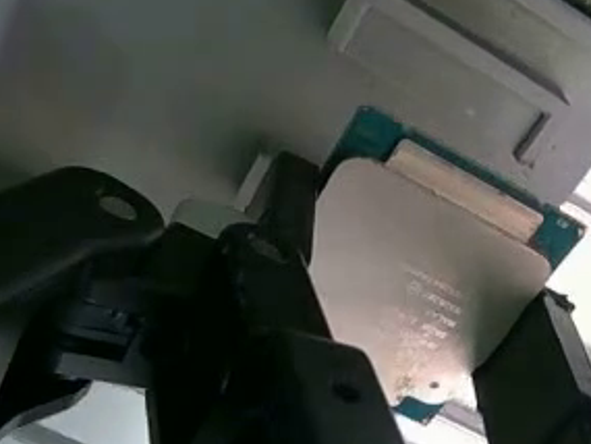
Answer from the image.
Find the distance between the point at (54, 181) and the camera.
I'd estimate 107 mm.
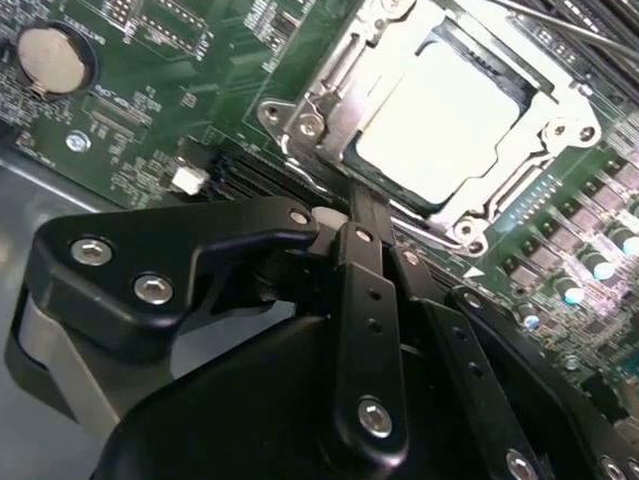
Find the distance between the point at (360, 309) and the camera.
I'd estimate 86 mm.
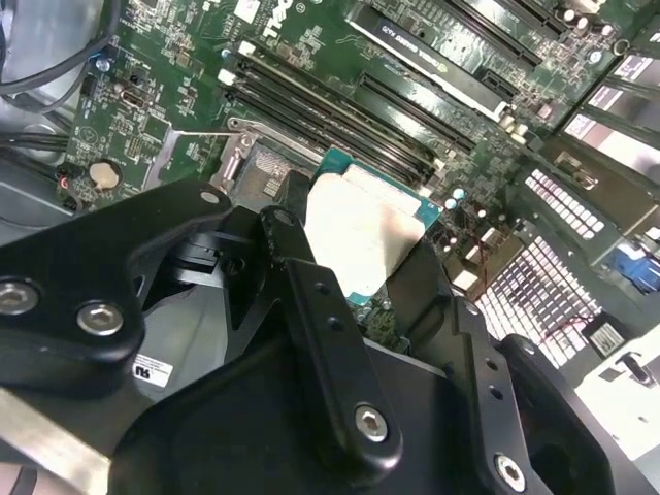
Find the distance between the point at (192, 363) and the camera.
I'd estimate 260 mm.
